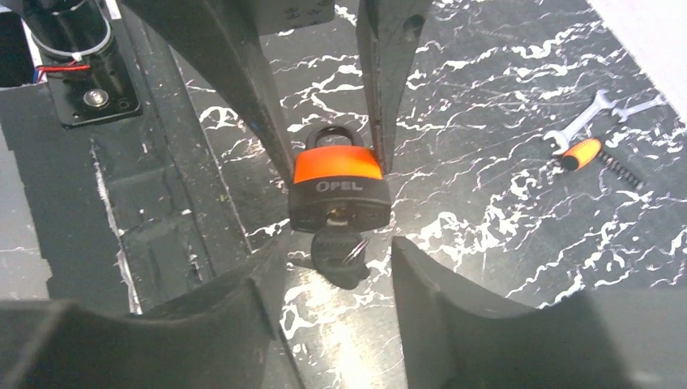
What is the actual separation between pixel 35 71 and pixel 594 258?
63.3 centimetres

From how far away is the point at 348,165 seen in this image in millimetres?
166

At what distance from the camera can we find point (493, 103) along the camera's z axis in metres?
0.47

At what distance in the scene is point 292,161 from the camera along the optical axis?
0.17 metres

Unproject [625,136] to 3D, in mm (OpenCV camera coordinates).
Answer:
(417, -91, 514)

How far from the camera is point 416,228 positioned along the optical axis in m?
0.37

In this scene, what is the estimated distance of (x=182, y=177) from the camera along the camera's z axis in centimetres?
33.8

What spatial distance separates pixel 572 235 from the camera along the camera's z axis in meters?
0.42

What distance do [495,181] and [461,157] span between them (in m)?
0.05

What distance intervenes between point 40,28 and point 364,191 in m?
0.34

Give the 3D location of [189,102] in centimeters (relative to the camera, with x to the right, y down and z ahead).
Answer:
(-16.2, -10.0, 36.7)

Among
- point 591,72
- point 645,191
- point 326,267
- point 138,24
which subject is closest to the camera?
point 326,267

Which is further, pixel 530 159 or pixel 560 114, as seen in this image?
pixel 560 114

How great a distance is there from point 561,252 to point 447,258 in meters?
0.15

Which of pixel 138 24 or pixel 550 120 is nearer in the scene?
pixel 138 24

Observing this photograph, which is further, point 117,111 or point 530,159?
point 530,159

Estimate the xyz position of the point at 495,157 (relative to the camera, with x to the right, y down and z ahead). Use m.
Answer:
(0.189, -0.050, 0.437)

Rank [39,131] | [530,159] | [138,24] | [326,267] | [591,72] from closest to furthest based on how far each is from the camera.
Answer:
1. [326,267]
2. [39,131]
3. [138,24]
4. [530,159]
5. [591,72]

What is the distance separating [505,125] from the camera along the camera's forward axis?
462 mm

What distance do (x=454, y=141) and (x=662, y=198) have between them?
1.049 ft

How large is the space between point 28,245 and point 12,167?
7.4 centimetres

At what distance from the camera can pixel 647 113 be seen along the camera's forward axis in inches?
21.53

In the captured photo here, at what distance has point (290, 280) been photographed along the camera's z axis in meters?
0.32
